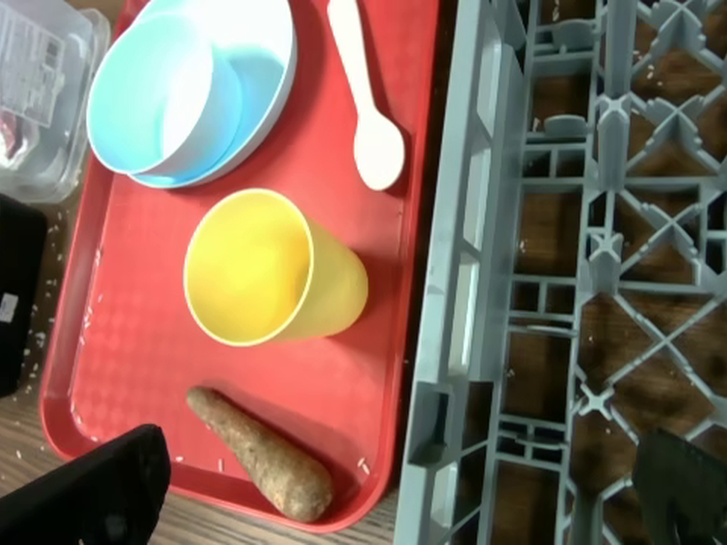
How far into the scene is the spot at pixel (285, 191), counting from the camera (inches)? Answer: roughly 13.6 in
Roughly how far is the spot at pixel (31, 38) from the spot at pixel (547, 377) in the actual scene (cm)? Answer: roughly 47.8 cm
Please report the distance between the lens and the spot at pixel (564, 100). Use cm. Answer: roughly 26.3 cm
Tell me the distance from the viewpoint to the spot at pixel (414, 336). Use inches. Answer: roughly 11.1 in
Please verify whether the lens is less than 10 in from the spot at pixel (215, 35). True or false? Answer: false
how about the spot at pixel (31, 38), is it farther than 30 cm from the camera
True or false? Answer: true
